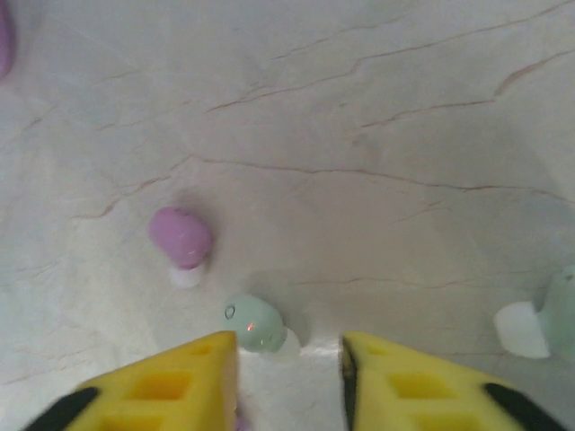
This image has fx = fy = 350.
Please report how much more distance separates the camera from the mint-green earbud located at (253, 324) than from pixel (218, 341). Answer in centimetres. 2 cm, approximately.
What's the range from the camera to the counter located at (404, 135)? Answer in centimetres. Estimated at 9 cm.
Pixel (324, 73) is how far from the camera? Answer in centimetres. That's 10 cm.
Please tell me whether pixel (251, 379) or pixel (60, 243) is farther from the camera. Pixel (60, 243) is further.
